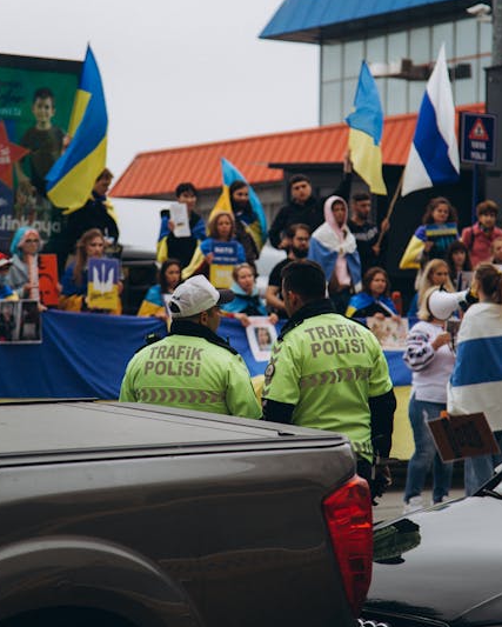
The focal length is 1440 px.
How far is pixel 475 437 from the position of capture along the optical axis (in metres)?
9.24

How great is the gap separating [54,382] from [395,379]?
3135mm

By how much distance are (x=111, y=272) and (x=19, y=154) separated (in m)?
2.46

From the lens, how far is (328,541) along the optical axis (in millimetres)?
4178

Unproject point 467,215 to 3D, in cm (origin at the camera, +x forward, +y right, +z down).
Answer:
(2196, 331, -149)

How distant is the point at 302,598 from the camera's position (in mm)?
4097

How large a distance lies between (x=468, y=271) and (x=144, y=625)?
10.9 meters

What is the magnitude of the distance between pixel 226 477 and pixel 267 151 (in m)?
31.9

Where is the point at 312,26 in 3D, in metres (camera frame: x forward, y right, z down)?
(59.63, 2.54, -11.91)

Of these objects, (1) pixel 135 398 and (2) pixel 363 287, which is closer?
(1) pixel 135 398

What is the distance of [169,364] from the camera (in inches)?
248

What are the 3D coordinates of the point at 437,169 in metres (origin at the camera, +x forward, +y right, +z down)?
(16.54, 2.15, -1.65)

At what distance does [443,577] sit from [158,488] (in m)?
1.96

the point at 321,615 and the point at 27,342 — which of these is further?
the point at 27,342

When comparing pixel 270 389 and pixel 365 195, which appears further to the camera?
pixel 365 195

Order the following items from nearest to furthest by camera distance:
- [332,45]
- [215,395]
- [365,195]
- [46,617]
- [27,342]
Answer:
[46,617], [215,395], [27,342], [365,195], [332,45]

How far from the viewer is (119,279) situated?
13.1 metres

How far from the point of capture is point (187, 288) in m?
6.41

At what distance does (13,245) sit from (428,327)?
13.2ft

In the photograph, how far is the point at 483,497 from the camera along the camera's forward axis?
6.52m

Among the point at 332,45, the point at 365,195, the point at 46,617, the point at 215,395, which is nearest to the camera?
the point at 46,617

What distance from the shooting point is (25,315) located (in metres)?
12.1

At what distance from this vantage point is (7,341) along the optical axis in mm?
12004
